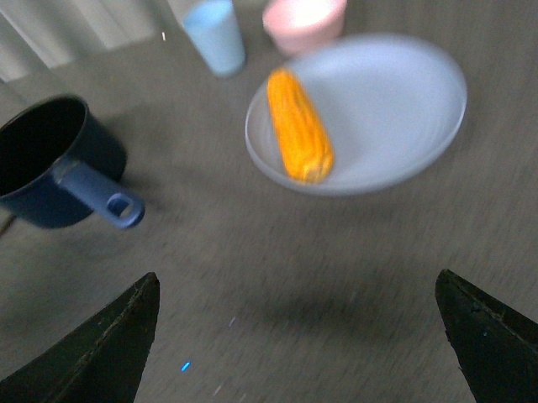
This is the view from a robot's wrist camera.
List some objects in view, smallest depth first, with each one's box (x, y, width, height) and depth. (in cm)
dark blue pot: [0, 96, 145, 132], 34.3 cm
white oval plate: [245, 34, 222, 162], 35.1 cm
light blue cup: [182, 0, 63, 76], 42.6 cm
pink cup: [262, 0, 85, 56], 42.6 cm

